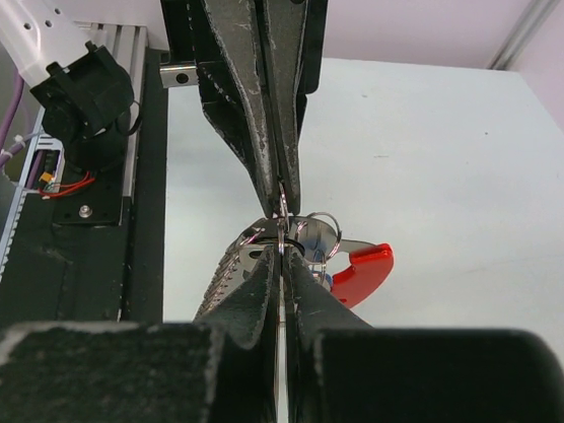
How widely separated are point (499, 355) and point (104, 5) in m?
0.788

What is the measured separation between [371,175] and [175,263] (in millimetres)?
308

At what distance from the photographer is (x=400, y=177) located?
1.956 ft

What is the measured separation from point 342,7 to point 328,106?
8.24 inches

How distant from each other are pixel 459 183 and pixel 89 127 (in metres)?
0.517

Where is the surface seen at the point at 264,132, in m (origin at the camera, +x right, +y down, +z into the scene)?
(-0.007, -0.030, 0.151)

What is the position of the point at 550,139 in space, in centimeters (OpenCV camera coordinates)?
(49.1, -13.2, 71.3)

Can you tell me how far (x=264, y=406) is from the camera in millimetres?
63

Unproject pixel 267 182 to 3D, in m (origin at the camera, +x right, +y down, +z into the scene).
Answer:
(-0.006, -0.011, 0.154)

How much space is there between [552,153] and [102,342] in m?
0.830

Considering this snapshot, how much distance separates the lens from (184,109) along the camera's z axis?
0.599 meters

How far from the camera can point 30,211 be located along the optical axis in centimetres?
45.2

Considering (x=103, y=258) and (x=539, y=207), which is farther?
(x=539, y=207)

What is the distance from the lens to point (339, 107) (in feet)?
2.182

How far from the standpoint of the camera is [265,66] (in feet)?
0.496

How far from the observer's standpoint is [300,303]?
3.54 inches

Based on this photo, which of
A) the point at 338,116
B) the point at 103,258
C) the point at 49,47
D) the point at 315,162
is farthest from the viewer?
the point at 338,116

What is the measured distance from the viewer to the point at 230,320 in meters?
0.080

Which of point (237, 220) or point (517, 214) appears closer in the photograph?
point (237, 220)

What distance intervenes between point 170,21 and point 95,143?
314mm

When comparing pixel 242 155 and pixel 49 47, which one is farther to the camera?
pixel 49 47

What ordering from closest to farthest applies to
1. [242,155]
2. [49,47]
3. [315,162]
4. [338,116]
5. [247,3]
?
[247,3]
[242,155]
[49,47]
[315,162]
[338,116]

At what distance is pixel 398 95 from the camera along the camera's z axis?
0.710m
